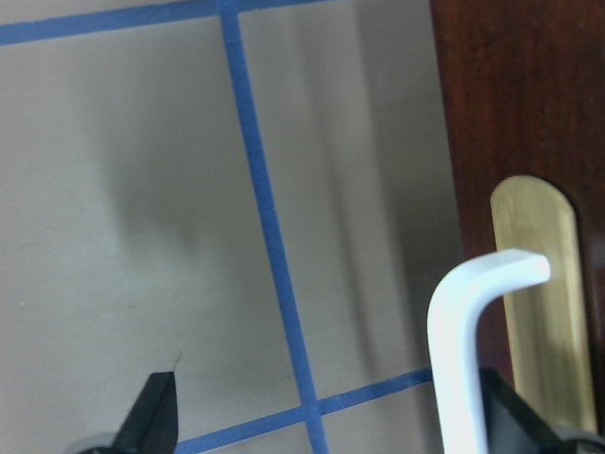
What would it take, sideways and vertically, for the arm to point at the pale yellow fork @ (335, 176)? The camera can't see the pale yellow fork from here.
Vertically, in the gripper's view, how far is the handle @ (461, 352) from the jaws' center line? Up by 0.7 inches.
